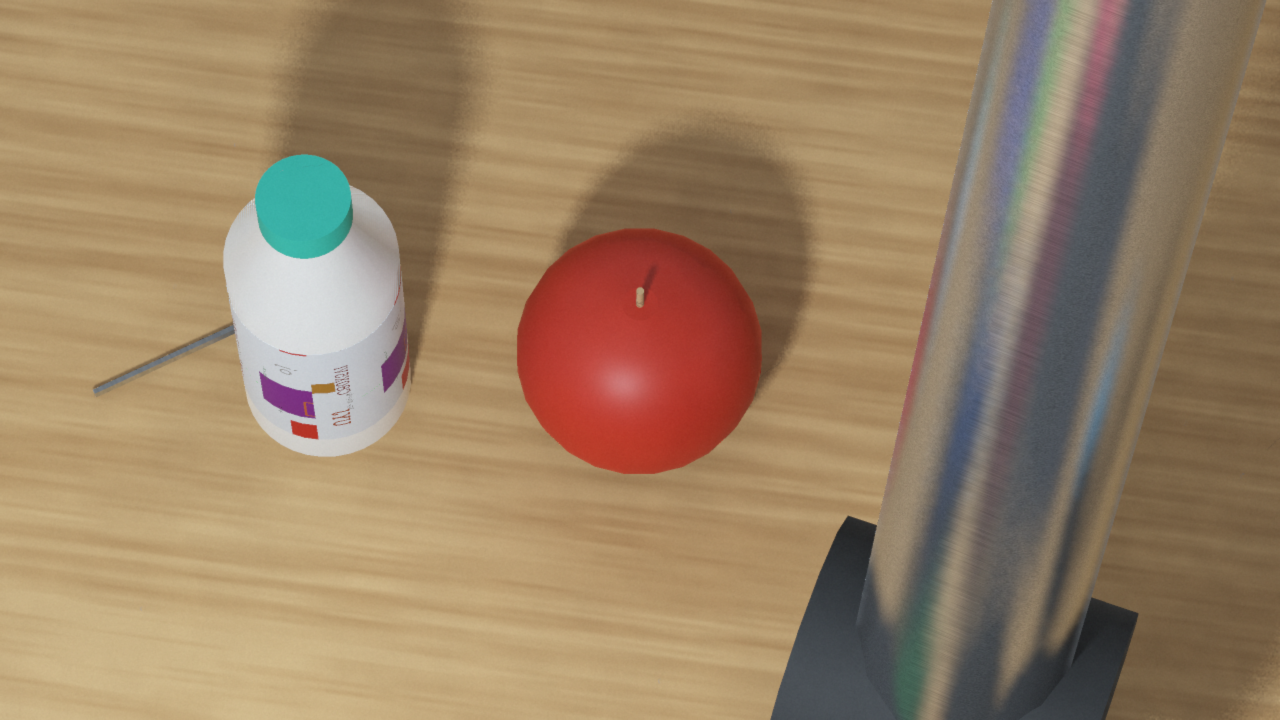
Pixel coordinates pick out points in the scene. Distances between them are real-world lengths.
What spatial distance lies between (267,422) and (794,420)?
0.583 ft

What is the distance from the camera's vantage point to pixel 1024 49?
3.709ft

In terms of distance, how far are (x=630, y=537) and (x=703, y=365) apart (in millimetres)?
78

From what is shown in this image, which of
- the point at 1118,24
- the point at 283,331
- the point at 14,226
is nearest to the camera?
the point at 1118,24

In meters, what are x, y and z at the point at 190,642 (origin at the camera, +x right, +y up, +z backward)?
(-0.149, -0.094, -1.544)

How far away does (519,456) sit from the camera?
1.572m

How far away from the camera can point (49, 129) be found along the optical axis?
5.316ft

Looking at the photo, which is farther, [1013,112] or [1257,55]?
[1257,55]

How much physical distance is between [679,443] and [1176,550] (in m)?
0.174

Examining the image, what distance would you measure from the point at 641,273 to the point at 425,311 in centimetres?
10.6

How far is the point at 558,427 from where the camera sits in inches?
60.17

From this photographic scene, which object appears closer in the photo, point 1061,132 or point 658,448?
point 1061,132

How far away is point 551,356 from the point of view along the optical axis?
1518mm

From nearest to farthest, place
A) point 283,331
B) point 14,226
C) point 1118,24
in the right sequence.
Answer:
1. point 1118,24
2. point 283,331
3. point 14,226

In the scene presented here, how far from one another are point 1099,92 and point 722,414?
1.372 ft

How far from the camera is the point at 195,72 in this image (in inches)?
64.16

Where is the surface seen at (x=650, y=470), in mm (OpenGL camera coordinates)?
(3, -36, -1537)

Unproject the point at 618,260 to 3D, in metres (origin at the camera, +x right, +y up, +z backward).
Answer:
(-0.007, 0.032, -1.522)

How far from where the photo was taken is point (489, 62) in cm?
163.2

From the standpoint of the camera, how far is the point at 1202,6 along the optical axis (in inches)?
43.23

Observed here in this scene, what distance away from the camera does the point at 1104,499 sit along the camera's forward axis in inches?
50.43

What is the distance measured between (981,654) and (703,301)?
228 mm

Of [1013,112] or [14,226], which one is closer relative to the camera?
[1013,112]
